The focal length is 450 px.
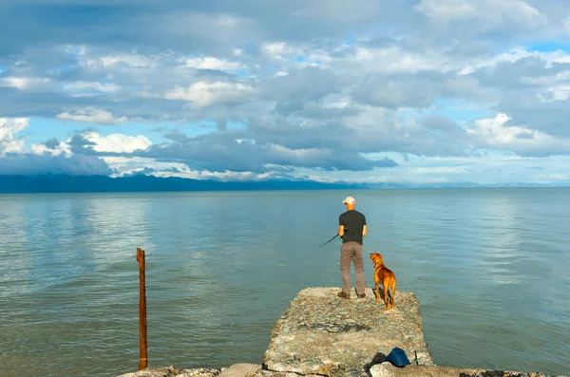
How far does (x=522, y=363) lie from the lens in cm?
1493

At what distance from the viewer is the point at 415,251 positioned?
127 ft

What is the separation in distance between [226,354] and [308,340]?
540 cm

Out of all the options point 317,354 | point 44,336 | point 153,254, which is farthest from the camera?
point 153,254

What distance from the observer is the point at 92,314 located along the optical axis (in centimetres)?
2014

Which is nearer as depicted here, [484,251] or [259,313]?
[259,313]

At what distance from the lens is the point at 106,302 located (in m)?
22.2

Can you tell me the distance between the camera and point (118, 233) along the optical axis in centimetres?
5588

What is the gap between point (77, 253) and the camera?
39.2m

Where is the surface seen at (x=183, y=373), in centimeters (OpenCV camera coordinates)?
(-276, 506, 1238)

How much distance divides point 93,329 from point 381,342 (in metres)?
12.4

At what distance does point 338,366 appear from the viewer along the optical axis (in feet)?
32.9

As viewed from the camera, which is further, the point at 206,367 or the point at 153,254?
the point at 153,254

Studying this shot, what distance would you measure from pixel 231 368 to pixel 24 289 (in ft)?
59.3

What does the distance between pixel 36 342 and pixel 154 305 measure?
5.70 metres

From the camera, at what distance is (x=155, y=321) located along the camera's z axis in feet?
63.1

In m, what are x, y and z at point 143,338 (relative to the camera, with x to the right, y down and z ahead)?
(-4.36, 4.64, 13.99)

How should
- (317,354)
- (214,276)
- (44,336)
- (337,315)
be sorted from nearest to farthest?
(317,354) → (337,315) → (44,336) → (214,276)

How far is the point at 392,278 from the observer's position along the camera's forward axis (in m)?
13.3

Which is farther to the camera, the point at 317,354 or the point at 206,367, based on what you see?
the point at 206,367

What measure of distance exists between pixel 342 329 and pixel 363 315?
131cm

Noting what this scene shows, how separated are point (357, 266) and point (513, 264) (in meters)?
23.1

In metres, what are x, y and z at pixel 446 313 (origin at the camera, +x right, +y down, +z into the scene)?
(7.21, 5.58, 20.16)
